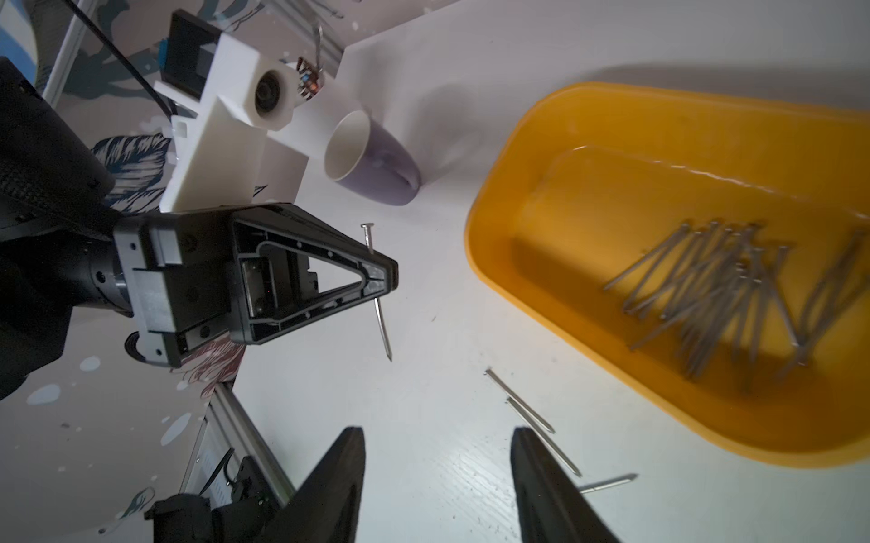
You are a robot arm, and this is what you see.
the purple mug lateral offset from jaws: 74 millimeters to the left
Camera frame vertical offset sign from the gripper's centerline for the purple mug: Up
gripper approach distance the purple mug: 276 millimeters
